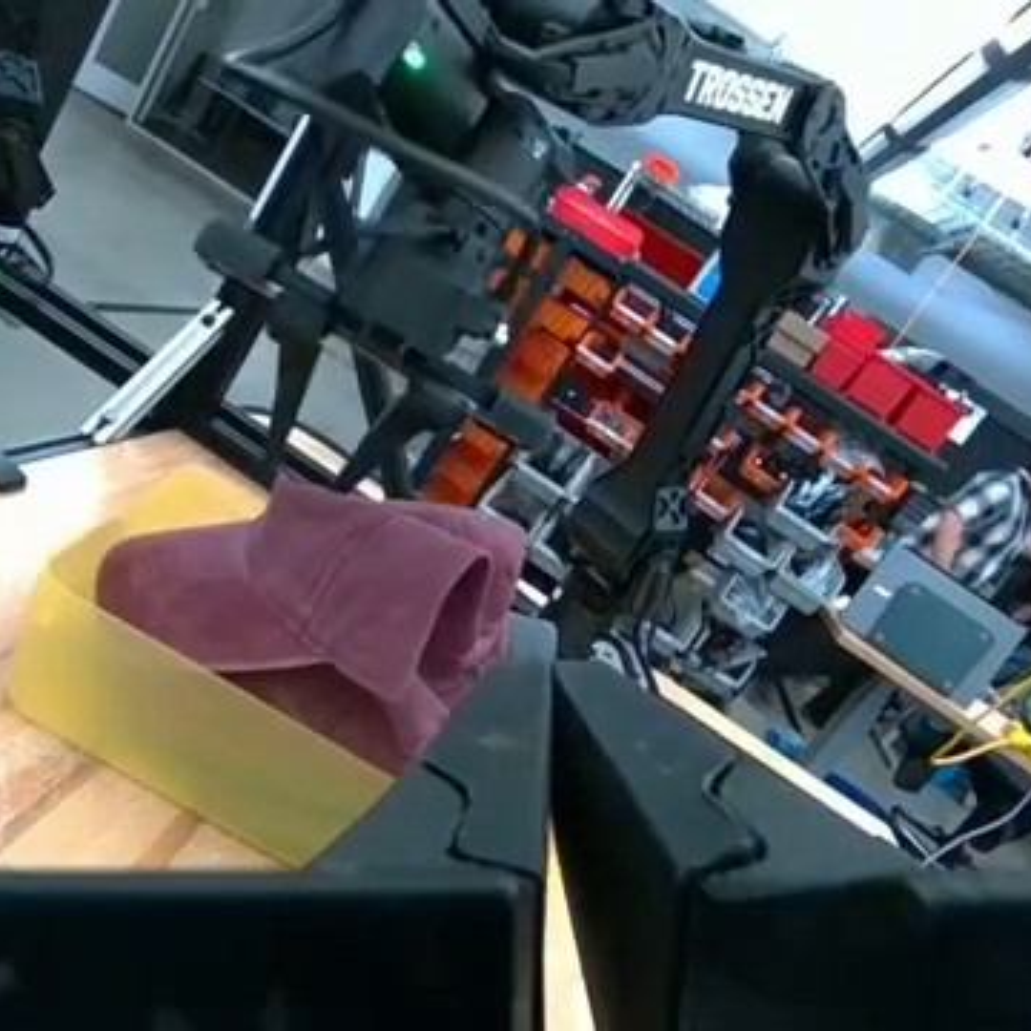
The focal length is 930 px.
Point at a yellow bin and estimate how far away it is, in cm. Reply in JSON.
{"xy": [110, 688], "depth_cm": 36.9}
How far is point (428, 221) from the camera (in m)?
0.411
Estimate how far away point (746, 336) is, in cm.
62.9
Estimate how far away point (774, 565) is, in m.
1.937
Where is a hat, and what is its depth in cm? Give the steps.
Location: (339, 599)
Edge pixels: (254, 692), (364, 498)
Size in the image = sqrt((364 - 254)**2 + (692 - 498)**2) = 223 px
True size ~ 9.1 cm
Distance from the camera = focal length * true size / size in the image = 930 * 9.1 / 223 = 38.0 cm
